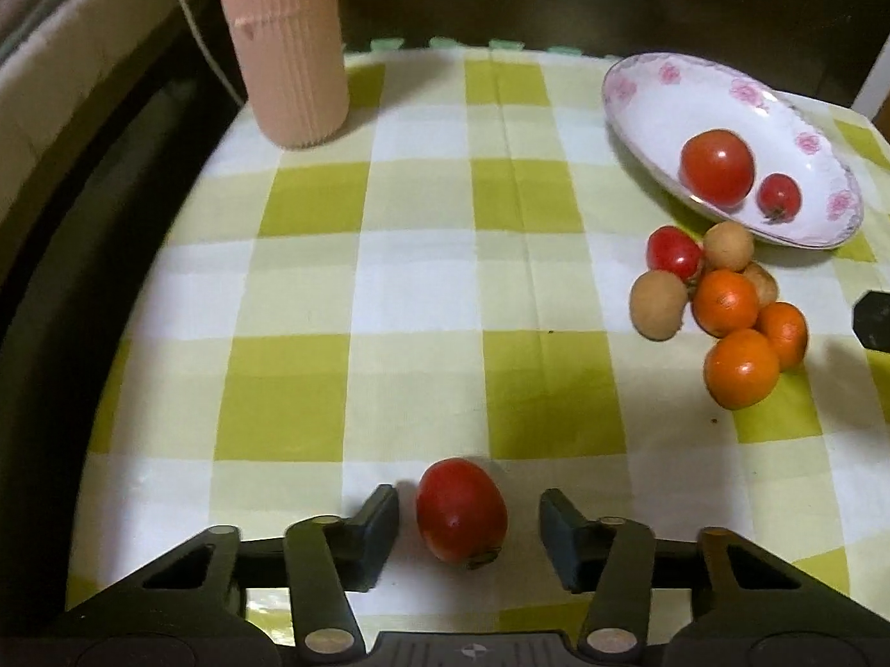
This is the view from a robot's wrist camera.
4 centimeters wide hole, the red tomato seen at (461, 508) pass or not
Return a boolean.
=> True
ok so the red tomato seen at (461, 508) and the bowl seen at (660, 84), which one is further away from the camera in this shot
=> The bowl.
